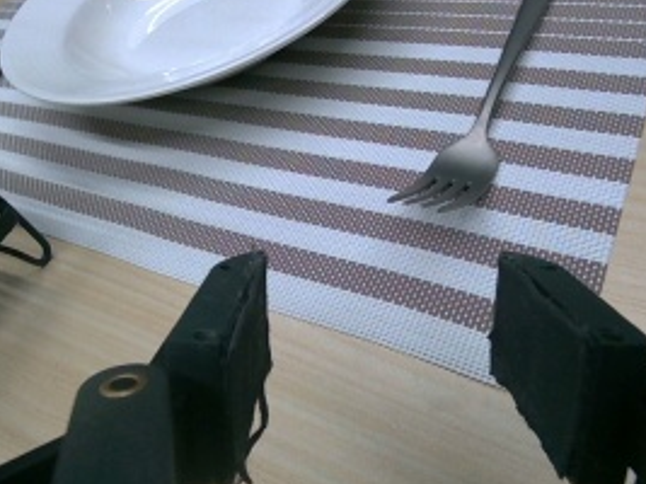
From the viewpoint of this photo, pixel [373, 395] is 15.0 cm away.
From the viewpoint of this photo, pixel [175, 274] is 19.7 cm away.
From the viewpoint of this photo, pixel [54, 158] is 26.5 cm away.
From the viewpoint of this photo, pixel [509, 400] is 13.9 cm away.
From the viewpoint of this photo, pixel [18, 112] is 30.3 cm away.
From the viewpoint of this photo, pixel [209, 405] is 7.2 cm away.
